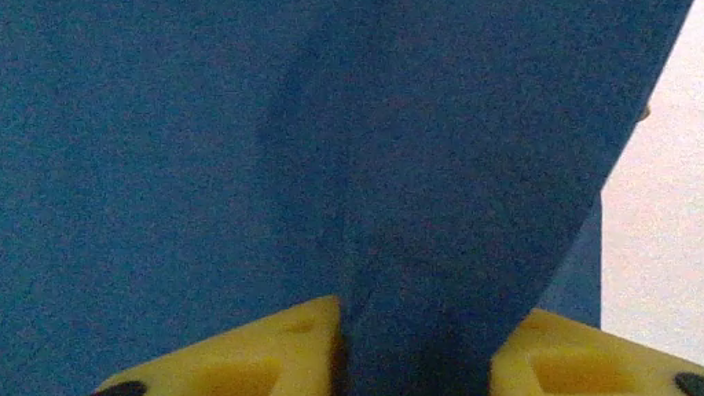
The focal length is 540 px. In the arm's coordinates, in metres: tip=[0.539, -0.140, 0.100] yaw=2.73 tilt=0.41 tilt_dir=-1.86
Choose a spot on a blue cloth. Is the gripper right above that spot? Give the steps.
Blue cloth: at (345, 57)
Where the gripper would land: (408, 322)
Offset right in the picture ~ -0.020 m
Offset up in the picture ~ 0.050 m
Picture right, in the arm's axes = (cos(yaw), sin(yaw)) = (cos(2.73), sin(2.73)) = (-0.916, 0.400)
Picture up, in the arm's axes = (-sin(yaw), cos(yaw)) = (-0.400, -0.916)
Move = offset right * picture right + offset up * picture up = -0.020 * (-0.916, 0.400) + 0.050 * (-0.400, -0.916) = (-0.002, -0.054) m
Target = tip + move = (0.539, -0.140) + (-0.002, -0.054) = (0.537, -0.194) m
Length of the move = sqrt((-0.002)**2 + (-0.054)**2) = 0.054 m
Lined up (within 0.02 m)? 0.054 >= 0.02, so no
